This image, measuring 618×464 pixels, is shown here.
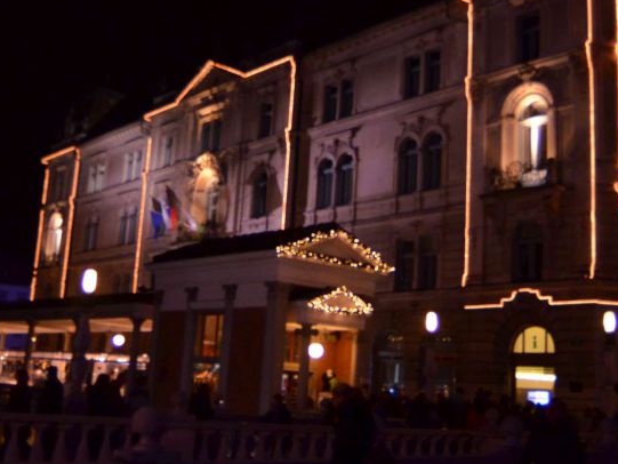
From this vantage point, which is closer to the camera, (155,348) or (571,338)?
(155,348)

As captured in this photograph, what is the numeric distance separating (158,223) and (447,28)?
18.9 metres

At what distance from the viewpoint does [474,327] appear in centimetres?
3032

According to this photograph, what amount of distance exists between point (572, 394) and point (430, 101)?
1300 cm

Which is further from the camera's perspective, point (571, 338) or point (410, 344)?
point (410, 344)

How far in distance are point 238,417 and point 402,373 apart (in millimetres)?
14799

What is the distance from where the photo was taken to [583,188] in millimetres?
28126

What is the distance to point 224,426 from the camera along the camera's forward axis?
512 inches

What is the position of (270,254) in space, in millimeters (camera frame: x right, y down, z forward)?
(-930, 525, 20139)

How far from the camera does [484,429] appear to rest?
1504cm

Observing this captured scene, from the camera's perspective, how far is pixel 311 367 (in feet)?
86.0

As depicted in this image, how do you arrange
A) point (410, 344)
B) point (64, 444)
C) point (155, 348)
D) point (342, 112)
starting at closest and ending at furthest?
1. point (64, 444)
2. point (155, 348)
3. point (410, 344)
4. point (342, 112)

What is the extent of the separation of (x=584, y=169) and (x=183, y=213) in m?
22.4

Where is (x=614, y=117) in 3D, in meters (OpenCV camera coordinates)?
(10.22, -3.85, 28.10)

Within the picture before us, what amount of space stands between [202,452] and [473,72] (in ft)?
75.6

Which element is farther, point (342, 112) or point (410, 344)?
point (342, 112)

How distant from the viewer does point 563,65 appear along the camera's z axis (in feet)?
96.0

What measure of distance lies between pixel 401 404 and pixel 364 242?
15398mm

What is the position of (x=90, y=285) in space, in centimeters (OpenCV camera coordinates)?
(-450, 109, 1741)

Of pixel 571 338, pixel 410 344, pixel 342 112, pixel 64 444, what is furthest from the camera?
pixel 342 112

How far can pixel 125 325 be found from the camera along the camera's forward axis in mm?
30423

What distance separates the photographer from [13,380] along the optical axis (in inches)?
1383

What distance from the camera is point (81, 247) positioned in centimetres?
5624
